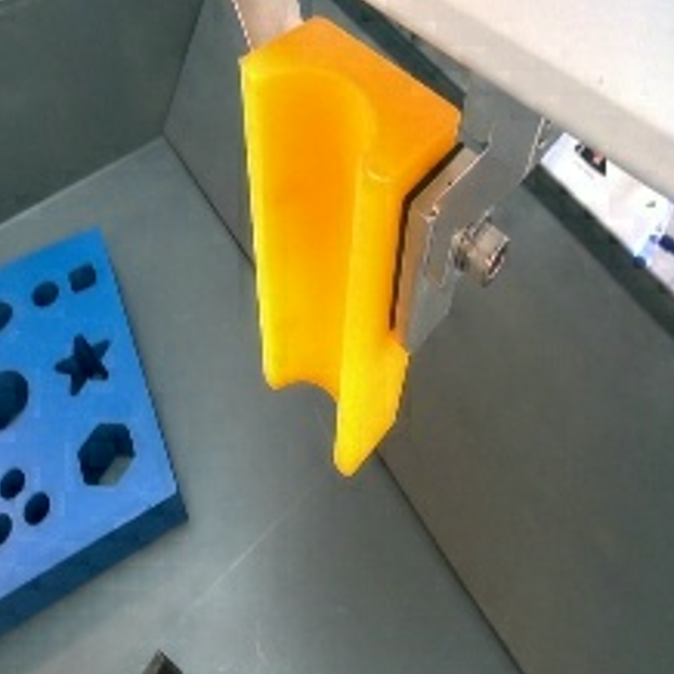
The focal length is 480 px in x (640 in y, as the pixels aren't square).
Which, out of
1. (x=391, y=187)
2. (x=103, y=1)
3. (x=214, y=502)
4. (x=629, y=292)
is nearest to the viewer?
(x=391, y=187)

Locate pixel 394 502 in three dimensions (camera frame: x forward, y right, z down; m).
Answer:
(0.428, 0.051, 0.110)

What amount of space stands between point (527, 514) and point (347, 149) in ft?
1.04

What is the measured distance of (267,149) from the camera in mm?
127

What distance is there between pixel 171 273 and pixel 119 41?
0.20 metres

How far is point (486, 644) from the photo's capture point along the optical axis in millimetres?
386

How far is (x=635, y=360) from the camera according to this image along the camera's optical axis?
1.093 ft

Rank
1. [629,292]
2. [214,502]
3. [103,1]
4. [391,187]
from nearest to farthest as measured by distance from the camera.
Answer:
[391,187], [629,292], [214,502], [103,1]

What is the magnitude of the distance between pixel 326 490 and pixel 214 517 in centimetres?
9.8

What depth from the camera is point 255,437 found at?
0.44 metres

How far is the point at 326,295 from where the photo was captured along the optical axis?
15.7cm

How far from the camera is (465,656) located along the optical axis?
1.247ft

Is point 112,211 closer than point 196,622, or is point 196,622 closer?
point 196,622

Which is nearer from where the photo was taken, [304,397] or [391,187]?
[391,187]

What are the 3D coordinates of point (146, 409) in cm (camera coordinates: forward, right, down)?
(39.1, -15.6, 4.5)

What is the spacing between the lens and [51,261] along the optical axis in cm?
44.4

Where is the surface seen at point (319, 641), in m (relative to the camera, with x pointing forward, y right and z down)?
(0.376, -0.013, 0.180)

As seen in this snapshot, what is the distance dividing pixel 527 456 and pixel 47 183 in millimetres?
537

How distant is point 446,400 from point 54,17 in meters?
0.47

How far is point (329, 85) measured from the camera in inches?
4.61

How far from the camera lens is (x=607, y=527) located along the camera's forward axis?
341 millimetres

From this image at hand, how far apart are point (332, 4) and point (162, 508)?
0.37m

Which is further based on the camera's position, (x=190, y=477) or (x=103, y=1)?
(x=103, y=1)
